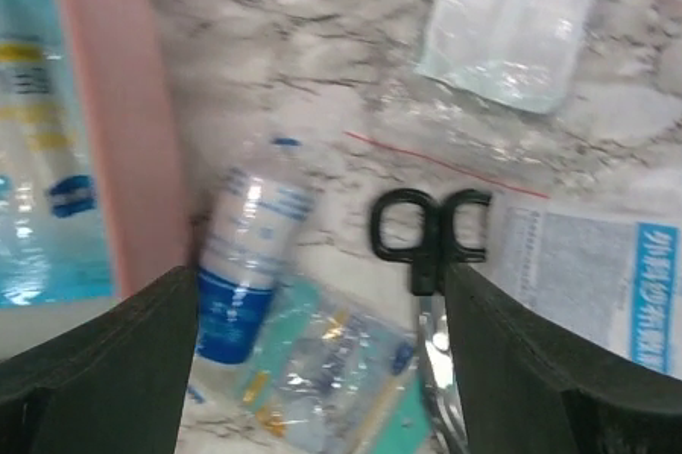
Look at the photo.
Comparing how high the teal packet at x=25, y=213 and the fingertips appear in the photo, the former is higher.
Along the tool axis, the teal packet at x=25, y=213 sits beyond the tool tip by 7 cm.
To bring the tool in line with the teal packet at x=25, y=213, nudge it left.
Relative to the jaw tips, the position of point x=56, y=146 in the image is higher.
